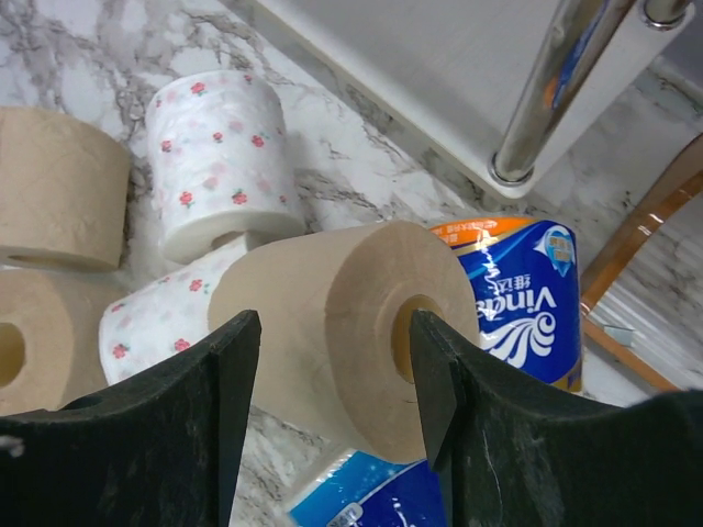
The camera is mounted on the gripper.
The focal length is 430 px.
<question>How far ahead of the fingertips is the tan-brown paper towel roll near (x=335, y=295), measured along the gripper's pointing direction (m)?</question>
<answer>~0.02 m.</answer>
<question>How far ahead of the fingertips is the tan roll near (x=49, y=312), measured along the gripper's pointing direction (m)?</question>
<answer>~0.07 m.</answer>
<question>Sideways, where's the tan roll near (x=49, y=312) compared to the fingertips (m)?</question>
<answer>0.19 m to the left.</answer>
